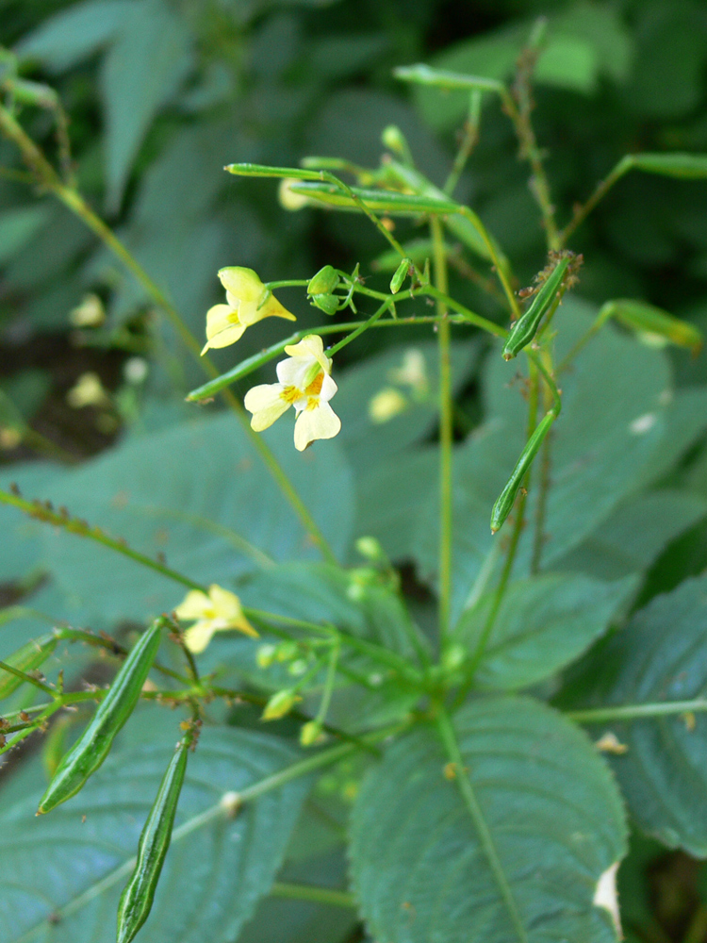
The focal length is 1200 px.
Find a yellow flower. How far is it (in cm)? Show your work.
Position in the image: (299, 393)
Opposite edges: (295, 447), (315, 334)
Apparent span = √((315 - 295)² + (447 - 334)²) = 115 px
True span ≈ 1.0 cm
Distance = focal length × true span / apparent span = 1200 × 1.0 / 115 = 10.4 cm
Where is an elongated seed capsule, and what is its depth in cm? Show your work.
Position in the image: (105, 721)
Opposite edges: (41, 814), (167, 620)
Apparent span = √((167 - 41)² + (814 - 620)²) = 231 px
True span ≈ 2.0 cm
Distance = focal length × true span / apparent span = 1200 × 2.0 / 231 = 10.4 cm
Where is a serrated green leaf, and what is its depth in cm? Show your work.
Position in the image: (191, 512)
Opposite edges: (47, 549), (347, 472)
Apparent span = √((347 - 47)² + (549 - 472)²) = 310 px
True span ≈ 5.6 cm
Distance = focal length × true span / apparent span = 1200 × 5.6 / 310 = 21.7 cm
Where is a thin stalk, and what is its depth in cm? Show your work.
Position in the image: (445, 430)
Opposite edges: (434, 219), (445, 645)
Apparent span = √((445 - 434)² + (645 - 219)²) = 426 px
True span ≈ 5.5 cm
Distance = focal length × true span / apparent span = 1200 × 5.5 / 426 = 15.5 cm
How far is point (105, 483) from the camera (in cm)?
22.6
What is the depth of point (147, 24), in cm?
30.1
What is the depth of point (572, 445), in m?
0.192
